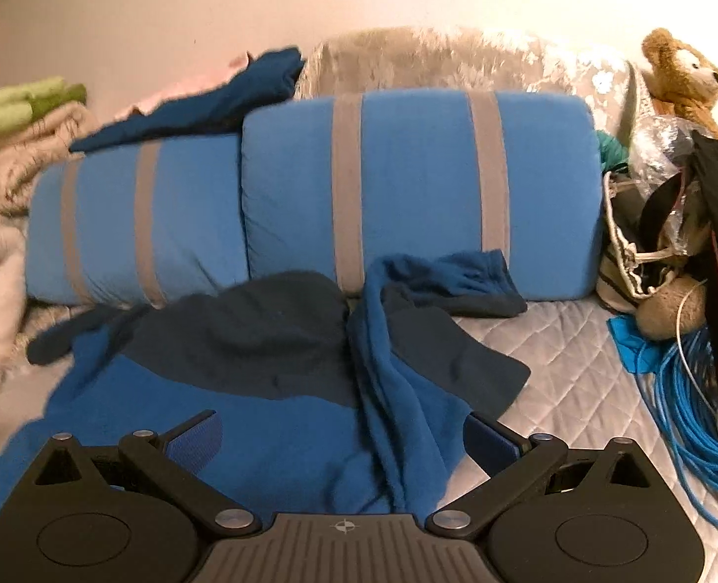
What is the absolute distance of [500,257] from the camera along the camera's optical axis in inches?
19.16

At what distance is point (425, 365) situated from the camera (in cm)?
39.6

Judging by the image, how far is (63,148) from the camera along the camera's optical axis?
0.675m

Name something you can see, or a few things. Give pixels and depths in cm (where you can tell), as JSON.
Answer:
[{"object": "plain wall", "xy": [149, 24]}, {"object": "teddy bear", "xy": [683, 83]}, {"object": "quilted grey bed", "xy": [570, 374], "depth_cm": 38.7}]

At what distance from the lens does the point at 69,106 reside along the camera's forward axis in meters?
0.701

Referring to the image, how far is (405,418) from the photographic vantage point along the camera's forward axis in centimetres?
31.5

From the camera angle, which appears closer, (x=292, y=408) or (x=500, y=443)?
(x=500, y=443)

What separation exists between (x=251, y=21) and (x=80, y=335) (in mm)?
777

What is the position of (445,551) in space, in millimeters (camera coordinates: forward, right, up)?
(46, 14, -40)

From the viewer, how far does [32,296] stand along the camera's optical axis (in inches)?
23.33

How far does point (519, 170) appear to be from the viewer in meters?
0.469

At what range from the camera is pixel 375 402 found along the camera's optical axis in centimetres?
35.3

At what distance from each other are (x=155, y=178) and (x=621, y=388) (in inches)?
30.17

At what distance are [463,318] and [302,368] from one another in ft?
0.726

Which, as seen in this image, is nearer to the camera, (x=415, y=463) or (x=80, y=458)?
(x=80, y=458)

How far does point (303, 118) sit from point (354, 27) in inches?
14.67

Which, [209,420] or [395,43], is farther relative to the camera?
[395,43]

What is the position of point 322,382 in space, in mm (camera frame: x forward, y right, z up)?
(403, -41, -101)
